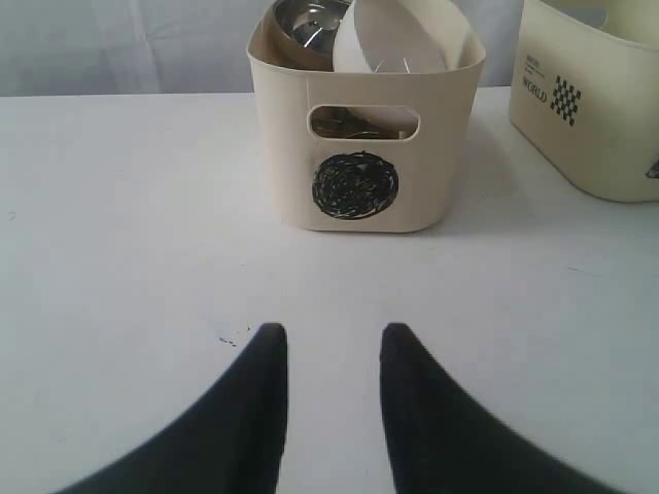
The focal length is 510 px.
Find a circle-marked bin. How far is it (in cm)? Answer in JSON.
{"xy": [333, 184], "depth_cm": 39.0}
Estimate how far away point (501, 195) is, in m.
0.487
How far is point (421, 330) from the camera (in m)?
0.341
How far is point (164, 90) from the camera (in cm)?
73.6
